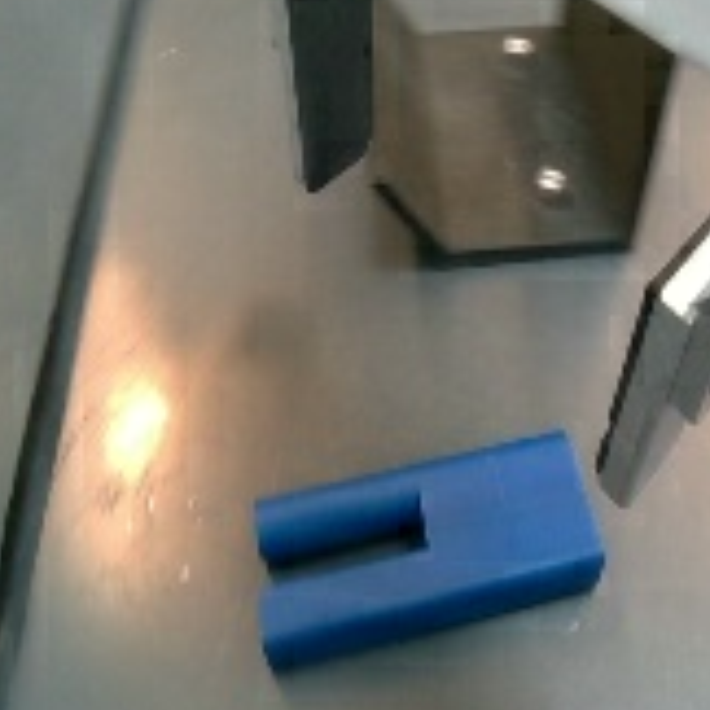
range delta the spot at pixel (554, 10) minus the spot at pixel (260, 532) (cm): 15.9
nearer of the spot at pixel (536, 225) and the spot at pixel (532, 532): spot at pixel (532, 532)
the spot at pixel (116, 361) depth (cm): 26.3
